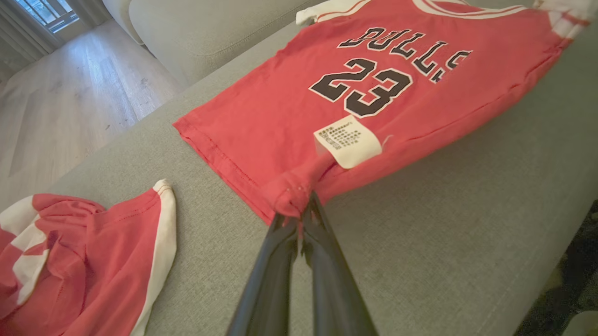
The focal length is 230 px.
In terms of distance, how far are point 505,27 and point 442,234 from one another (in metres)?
0.264

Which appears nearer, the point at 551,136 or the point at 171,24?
the point at 551,136

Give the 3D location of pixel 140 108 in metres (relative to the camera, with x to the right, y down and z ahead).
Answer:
(-0.805, -0.355, 1.134)

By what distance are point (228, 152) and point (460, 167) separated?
225 millimetres

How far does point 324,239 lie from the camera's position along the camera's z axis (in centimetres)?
7.5

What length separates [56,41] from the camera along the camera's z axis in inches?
90.79

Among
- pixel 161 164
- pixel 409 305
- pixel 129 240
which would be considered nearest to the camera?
pixel 409 305

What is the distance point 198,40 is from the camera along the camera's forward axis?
0.558 m

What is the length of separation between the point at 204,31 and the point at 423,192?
0.630m

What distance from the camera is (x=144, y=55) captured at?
1.533m

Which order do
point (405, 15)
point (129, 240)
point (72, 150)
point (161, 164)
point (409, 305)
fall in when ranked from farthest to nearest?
1. point (72, 150)
2. point (405, 15)
3. point (161, 164)
4. point (129, 240)
5. point (409, 305)

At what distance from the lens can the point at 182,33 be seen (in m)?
0.612

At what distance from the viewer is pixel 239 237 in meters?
0.198

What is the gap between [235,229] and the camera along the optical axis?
0.663ft

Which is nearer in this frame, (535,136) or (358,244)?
(358,244)

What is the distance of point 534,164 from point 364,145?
19.2cm

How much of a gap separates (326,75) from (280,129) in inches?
3.78

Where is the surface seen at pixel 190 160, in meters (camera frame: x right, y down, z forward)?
(-0.125, -0.021, 0.261)

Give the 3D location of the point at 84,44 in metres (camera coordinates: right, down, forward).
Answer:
(-2.119, -1.327, 2.119)

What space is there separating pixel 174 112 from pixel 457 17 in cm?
41.5

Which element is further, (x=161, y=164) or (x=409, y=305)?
(x=161, y=164)

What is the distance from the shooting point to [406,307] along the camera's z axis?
6.24 inches

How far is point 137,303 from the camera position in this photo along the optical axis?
0.168 metres
